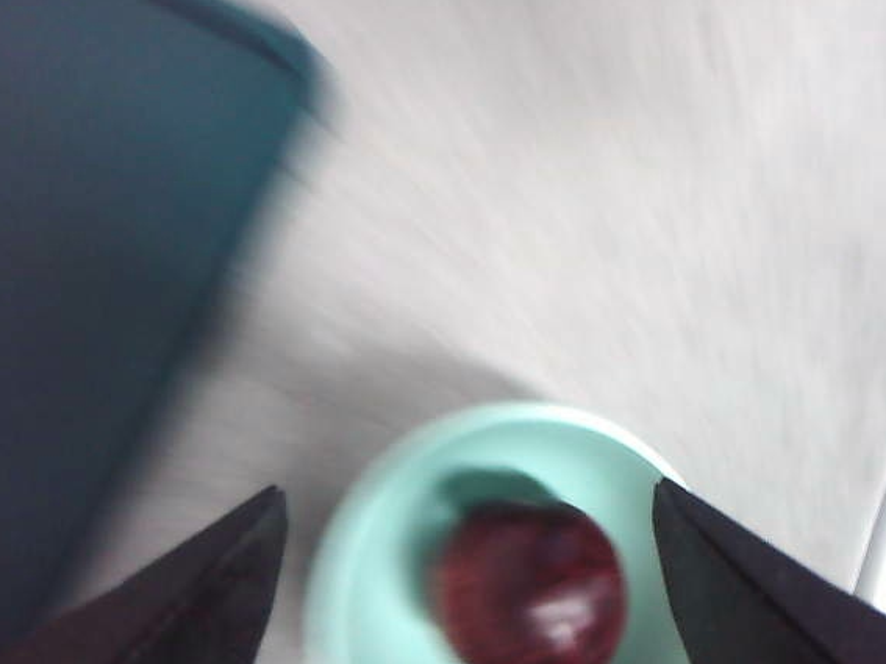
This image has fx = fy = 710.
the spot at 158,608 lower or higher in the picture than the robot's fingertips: lower
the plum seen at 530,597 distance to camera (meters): 0.204
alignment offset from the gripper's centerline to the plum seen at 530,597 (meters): 0.015 to the right and 0.072 down
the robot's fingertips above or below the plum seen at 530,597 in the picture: above
